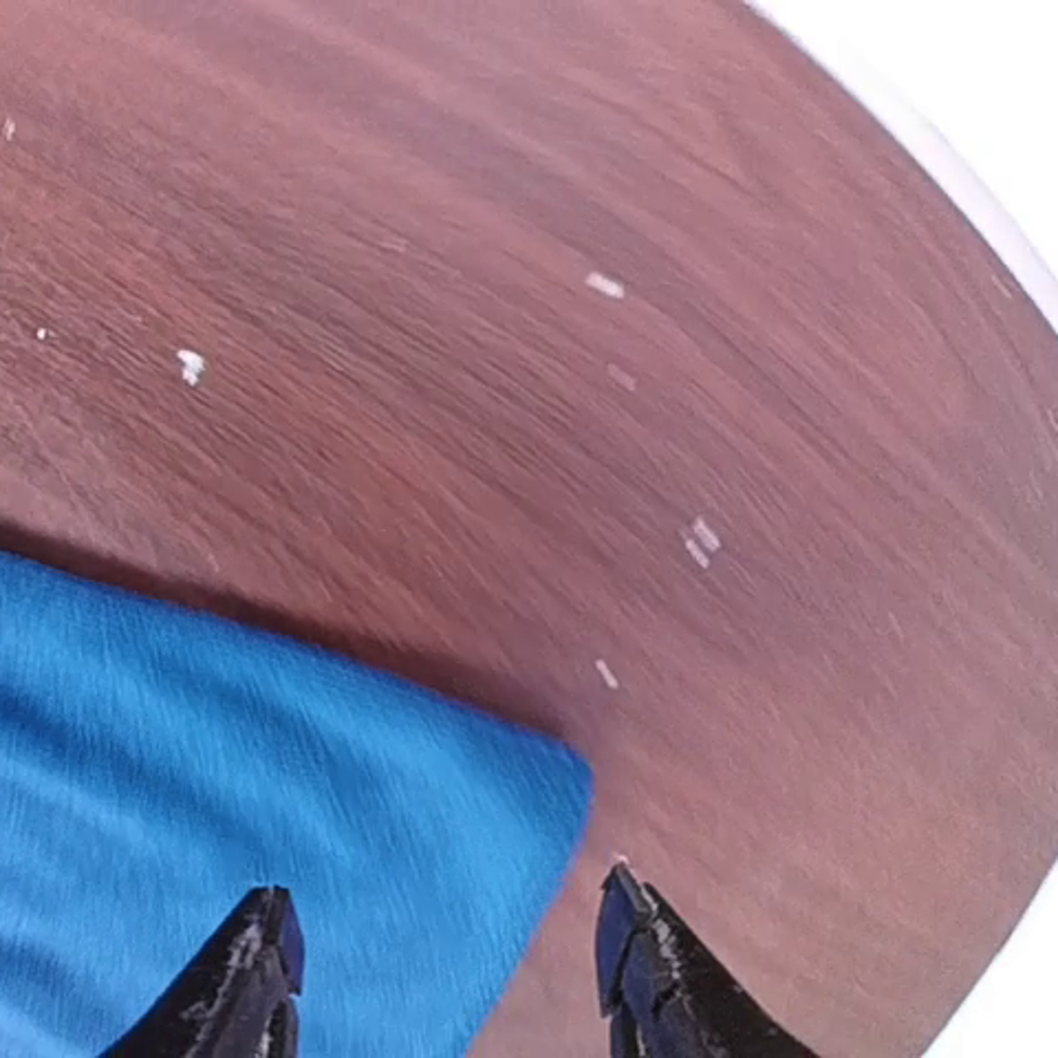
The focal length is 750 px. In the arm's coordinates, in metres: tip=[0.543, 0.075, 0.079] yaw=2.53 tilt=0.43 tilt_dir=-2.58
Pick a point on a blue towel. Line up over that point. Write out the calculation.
Blue towel: pixel (12, 776)
Going straight down, the gripper lands at: (405, 789)
Error right in the image ≈ -0.085 m
Error up in the image ≈ 0.003 m
Image right, in the arm's axes = (cos(yaw), sin(yaw)) = (cos(2.53), sin(2.53)) = (-0.819, 0.574)
Image up, in the arm's axes = (-sin(yaw), cos(yaw)) = (-0.574, -0.819)
Move = error right × image right + error up × image up = -0.085 × (-0.819, 0.574) + 0.003 × (-0.574, -0.819) = (0.068, -0.051) m
Target = tip + move = (0.543, 0.075) + (0.068, -0.051) = (0.611, 0.024) m
Length of the move = √(0.068² + (-0.051)²) = 0.085 m
Lined up before the move (within 0.02 m)? 0.085 ≥ 0.02, so no
